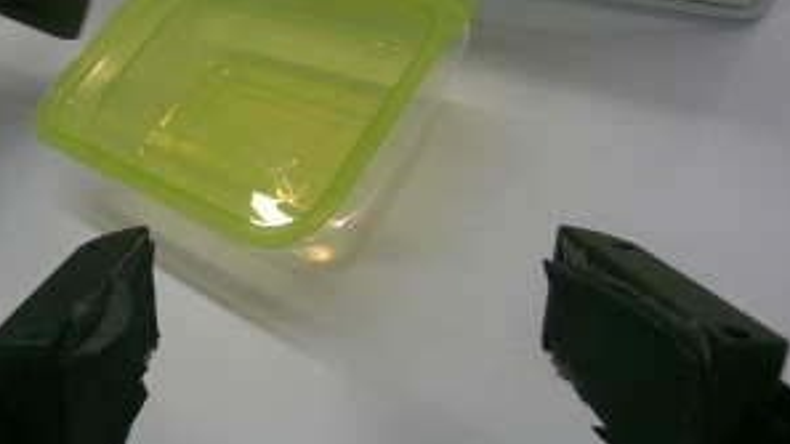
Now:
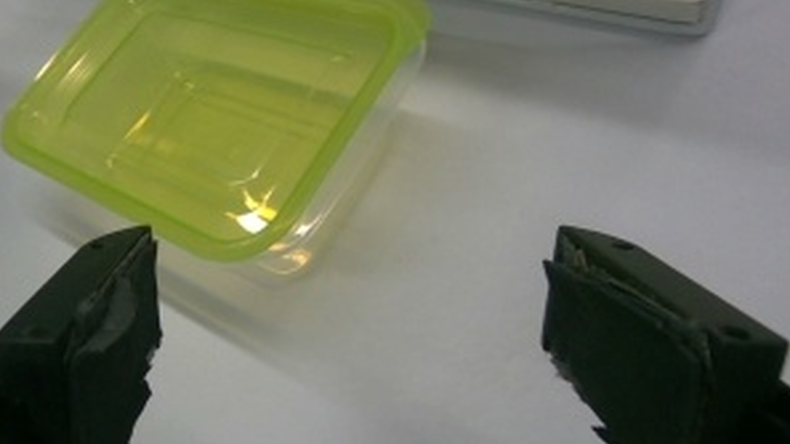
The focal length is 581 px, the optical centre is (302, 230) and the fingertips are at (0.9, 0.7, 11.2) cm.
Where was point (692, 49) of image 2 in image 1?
[744, 33]
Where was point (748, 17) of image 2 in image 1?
out of view
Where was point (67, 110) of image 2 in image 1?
[101, 97]
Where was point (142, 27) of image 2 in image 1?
[175, 15]
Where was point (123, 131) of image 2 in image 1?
[157, 119]
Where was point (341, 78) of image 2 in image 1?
[380, 66]
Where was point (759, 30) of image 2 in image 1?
out of view
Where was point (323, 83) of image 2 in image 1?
[361, 72]
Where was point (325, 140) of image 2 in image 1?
[365, 130]
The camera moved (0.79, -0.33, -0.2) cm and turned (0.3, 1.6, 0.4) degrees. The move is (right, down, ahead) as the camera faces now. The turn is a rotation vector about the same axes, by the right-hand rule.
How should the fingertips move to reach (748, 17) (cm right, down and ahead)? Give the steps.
In image 1: out of view, so can't triangulate
Estimated depth ~ 20.4 cm
Right of the camera ~ 15.9 cm
Down from the camera ~ -7.6 cm
From the fingertips = (right, down, depth) - fingertips = (15.9, -7.6, 20.4) - (0.9, 0.7, 11.2) = (15.0, -8.3, 9.2) cm
If I closed now, would that point be between the fingertips? no
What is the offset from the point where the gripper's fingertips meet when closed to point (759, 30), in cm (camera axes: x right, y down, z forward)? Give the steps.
In image 1: out of view, so can't triangulate
Estimated depth ~ 20.0 cm
Right of the camera ~ 15.9 cm
Down from the camera ~ -7.0 cm
From the fingertips = (right, down, depth) - fingertips = (15.9, -7.0, 20.0) - (0.9, 0.7, 11.2) = (15.0, -7.7, 8.8) cm
If I closed now, would that point be between the fingertips? no
